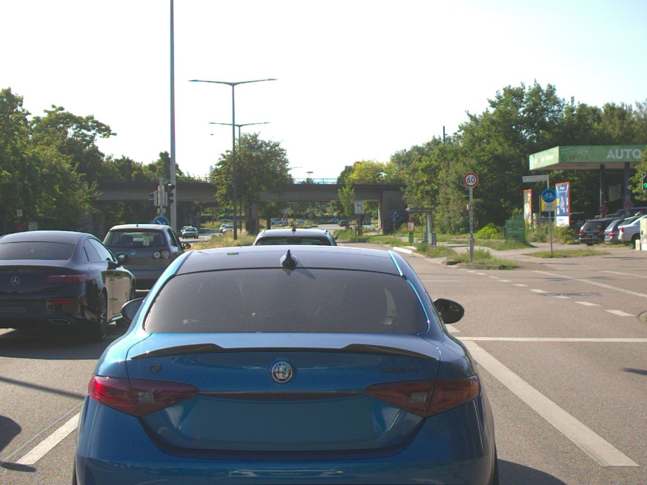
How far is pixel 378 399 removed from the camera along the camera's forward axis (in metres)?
5.30

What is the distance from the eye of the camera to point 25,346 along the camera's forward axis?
1769cm

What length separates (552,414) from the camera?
37.5 feet

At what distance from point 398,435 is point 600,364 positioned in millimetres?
10776

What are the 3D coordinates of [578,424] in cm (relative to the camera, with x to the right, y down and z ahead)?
(201, 142, 1088)

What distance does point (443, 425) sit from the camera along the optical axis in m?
5.43

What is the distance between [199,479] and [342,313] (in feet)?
3.11

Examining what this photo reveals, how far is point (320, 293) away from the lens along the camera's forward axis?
589cm

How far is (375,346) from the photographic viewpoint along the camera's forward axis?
5.61 metres

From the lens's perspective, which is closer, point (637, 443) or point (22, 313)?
point (637, 443)

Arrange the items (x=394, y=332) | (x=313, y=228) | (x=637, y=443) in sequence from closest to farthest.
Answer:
(x=394, y=332) → (x=637, y=443) → (x=313, y=228)

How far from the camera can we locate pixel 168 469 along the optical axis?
17.4ft

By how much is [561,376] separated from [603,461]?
529 cm

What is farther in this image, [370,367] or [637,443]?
[637,443]

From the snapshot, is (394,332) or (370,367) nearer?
(370,367)

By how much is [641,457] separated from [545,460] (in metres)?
0.70

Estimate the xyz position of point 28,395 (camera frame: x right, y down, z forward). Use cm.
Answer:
(-267, 138, 1258)

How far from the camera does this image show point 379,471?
531 cm

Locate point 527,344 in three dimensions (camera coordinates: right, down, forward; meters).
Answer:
(2.65, 1.32, 18.00)

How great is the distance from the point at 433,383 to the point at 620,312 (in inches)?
785

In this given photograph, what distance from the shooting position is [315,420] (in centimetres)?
532

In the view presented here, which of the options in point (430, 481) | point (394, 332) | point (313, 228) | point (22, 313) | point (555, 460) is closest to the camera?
point (430, 481)

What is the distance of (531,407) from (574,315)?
39.5ft
